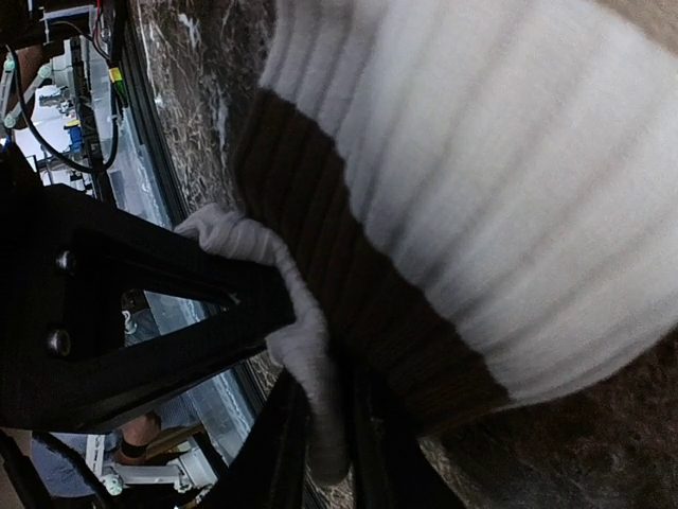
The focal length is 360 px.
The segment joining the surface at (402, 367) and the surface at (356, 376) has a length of 1.1 cm.
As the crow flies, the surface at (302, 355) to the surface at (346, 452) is 2.6 cm.
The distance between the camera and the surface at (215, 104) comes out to 11.8 cm.
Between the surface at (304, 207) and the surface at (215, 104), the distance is 6.1 cm.
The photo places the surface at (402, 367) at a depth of 7.7 cm.
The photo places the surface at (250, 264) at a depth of 9.9 cm.
